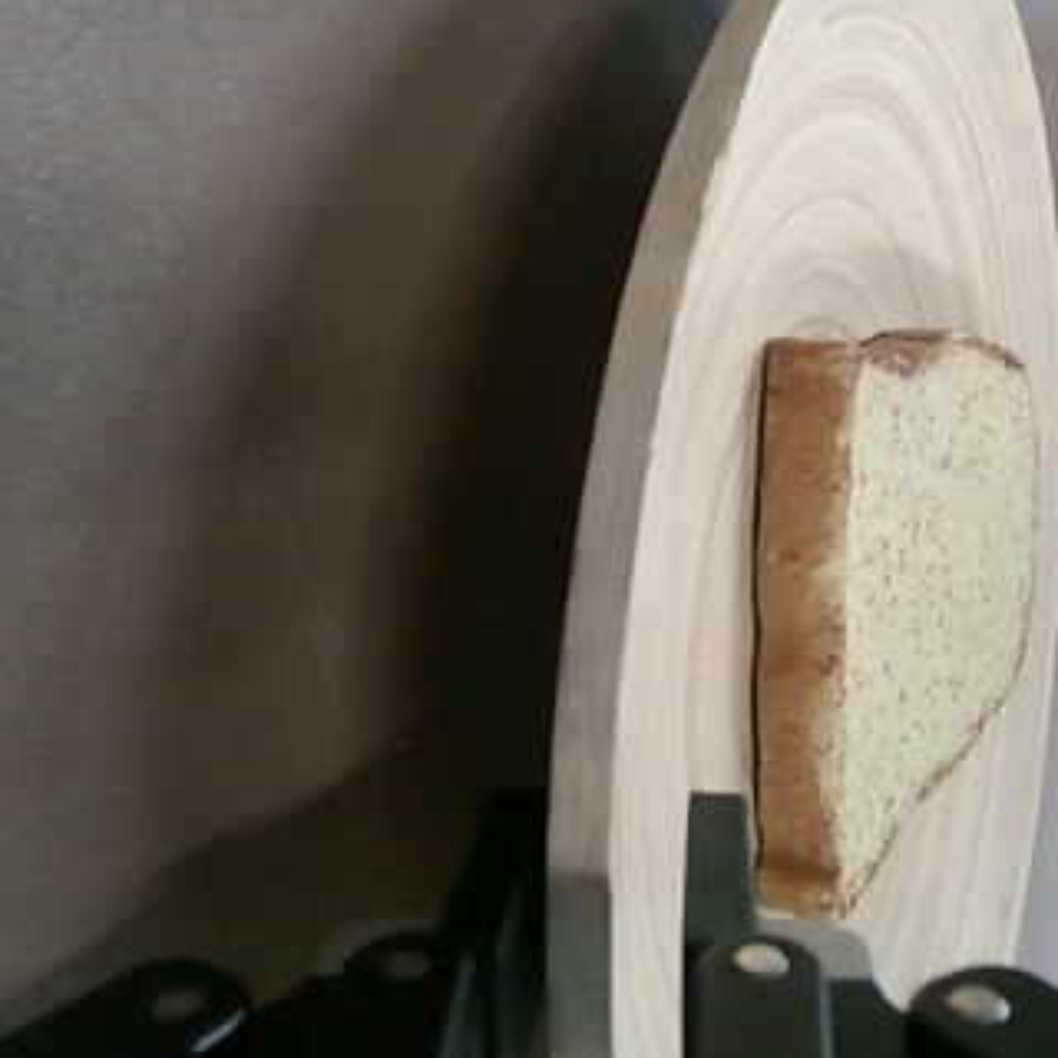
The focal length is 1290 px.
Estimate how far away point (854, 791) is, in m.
0.237
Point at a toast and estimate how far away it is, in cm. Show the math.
Location: (907, 583)
Endpoints: (889, 859), (898, 333)
Size in the image = √((898 - 889)² + (859 - 333)²) = 526 px
Physical size ≈ 10.5 cm
Distance from the camera = focal length · physical size / size in the image = 1290 · 10.5 / 526 = 25.8 cm
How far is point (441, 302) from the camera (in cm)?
17.8
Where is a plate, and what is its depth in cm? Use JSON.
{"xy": [768, 256], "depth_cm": 22.3}
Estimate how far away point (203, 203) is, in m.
0.138
